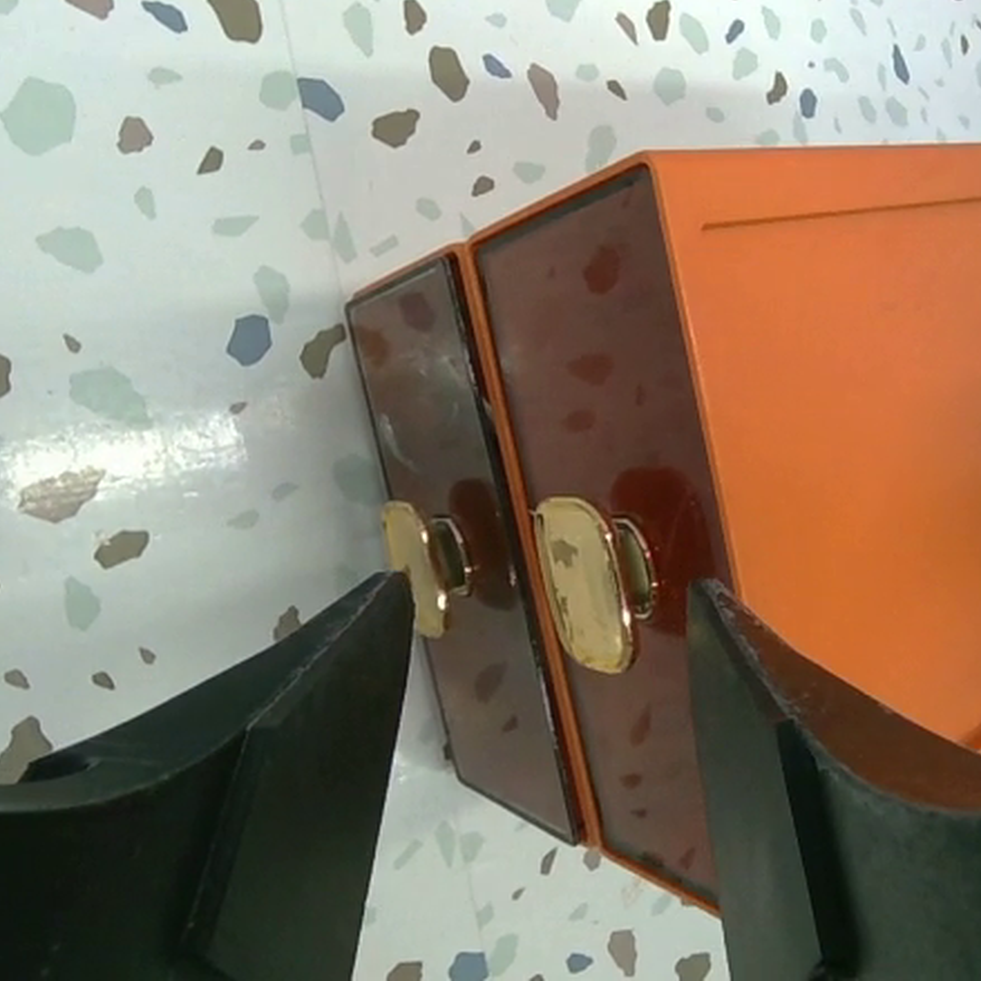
Would the hand remain short of the orange box near (x=801, y=376) following a 8.2cm forward move along its axis?
[A] No
[B] Yes
[A]
The orange box near (x=801, y=376), relative to the gripper: left side or right side?
[A] left
[B] right
[B]
